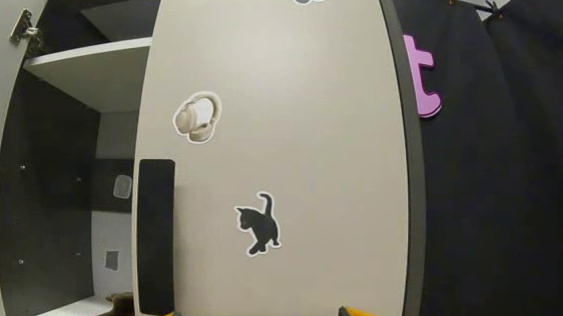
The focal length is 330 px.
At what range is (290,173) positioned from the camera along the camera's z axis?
28.2 centimetres

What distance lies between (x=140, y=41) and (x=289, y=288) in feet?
1.233

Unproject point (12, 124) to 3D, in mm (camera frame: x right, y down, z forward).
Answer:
(-379, -57, 329)

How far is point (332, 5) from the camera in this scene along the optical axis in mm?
316

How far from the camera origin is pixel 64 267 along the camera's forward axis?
0.458m

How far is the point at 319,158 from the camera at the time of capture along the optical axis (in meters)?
0.284

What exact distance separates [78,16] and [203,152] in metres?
0.446

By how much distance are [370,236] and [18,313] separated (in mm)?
504

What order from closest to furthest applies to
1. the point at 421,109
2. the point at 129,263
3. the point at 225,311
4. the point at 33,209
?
the point at 225,311 → the point at 33,209 → the point at 129,263 → the point at 421,109

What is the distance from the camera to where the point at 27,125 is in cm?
36.7

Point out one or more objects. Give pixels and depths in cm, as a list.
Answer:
- black handle [155, 235]: 24.3 cm
- pale shoe cabinet [272, 195]: 27.8 cm

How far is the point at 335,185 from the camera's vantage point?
0.920 ft

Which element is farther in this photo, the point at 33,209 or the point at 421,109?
the point at 421,109

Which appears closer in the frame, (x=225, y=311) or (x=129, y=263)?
(x=225, y=311)

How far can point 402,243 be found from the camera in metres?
0.272

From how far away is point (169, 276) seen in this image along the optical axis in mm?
237

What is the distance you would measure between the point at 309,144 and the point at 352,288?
0.156 meters

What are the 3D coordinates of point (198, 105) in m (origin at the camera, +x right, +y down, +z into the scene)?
(-0.078, -0.057, 0.292)
